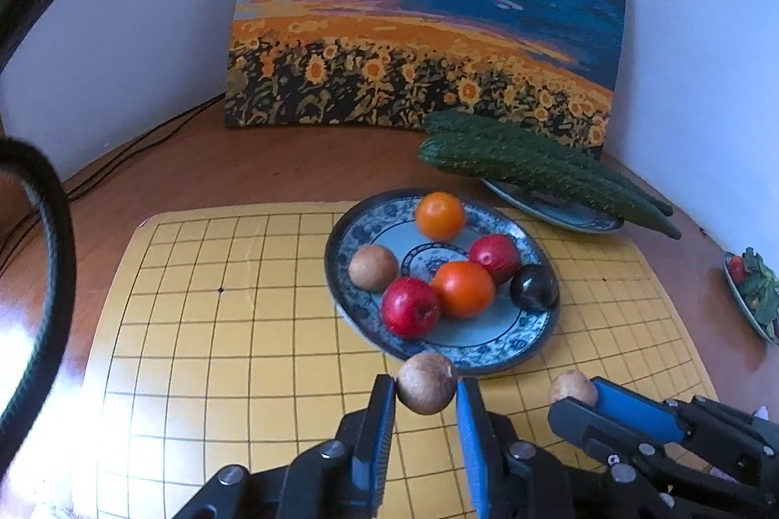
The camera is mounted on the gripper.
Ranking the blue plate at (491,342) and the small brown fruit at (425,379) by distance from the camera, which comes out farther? The blue plate
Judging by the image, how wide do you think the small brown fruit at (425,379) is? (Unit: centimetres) 2.1 cm
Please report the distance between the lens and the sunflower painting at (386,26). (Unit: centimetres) 26.8 cm
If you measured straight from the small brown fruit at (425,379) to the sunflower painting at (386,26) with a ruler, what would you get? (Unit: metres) 0.357 m
